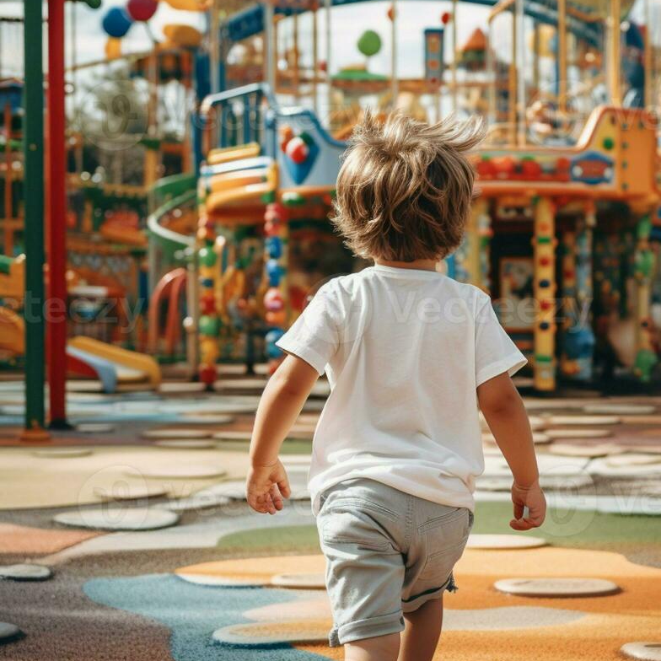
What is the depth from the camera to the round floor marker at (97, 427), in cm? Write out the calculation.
Edges: (75, 428), (114, 428)
Physical span across the line of sight ~ 29.2 cm
Span in pixels = 114 - 75 = 39 px
Focal length ~ 1070 px
Depth = focal length * physical span / span in pixels = 1070 * 29.2 / 39 = 801.1 cm
